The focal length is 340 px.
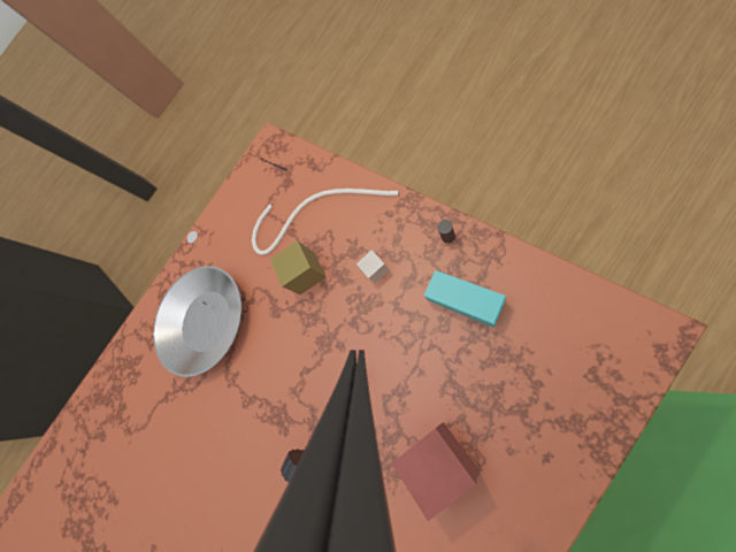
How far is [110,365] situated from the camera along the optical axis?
54.5 cm

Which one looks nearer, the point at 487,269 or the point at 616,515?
the point at 487,269

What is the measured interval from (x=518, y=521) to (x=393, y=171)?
1.10 m

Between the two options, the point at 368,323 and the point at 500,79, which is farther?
the point at 500,79

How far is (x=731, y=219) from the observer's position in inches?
33.14

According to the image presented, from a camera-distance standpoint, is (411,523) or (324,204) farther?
(324,204)

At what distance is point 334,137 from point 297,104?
300 mm

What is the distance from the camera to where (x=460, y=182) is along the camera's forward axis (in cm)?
112.4

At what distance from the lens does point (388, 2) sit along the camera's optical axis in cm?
148.6

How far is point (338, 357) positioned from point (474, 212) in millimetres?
822

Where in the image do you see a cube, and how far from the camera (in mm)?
(373,267), 404 mm

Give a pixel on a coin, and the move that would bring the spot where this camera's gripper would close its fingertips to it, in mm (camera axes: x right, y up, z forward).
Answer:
[192, 237], offset (-288, 104, 406)

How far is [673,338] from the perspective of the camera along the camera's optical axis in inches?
12.10

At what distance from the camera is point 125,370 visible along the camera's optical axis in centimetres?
53.0

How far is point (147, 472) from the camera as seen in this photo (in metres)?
0.46

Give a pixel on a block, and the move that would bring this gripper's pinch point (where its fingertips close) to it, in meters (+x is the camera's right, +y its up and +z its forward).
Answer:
[436, 470], offset (0.065, -0.132, 0.141)

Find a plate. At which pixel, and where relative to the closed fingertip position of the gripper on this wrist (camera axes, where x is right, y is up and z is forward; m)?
(196,323), offset (-0.252, -0.031, 0.348)

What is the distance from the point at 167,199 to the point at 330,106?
2.981ft

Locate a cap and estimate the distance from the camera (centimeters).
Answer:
(446, 231), 37.9 centimeters

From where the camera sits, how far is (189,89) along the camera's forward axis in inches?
72.13

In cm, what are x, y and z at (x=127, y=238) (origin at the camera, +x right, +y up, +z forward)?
(-118.4, 18.4, 165.2)

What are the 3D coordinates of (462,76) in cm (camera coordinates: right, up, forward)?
(35.0, 73.6, 124.0)
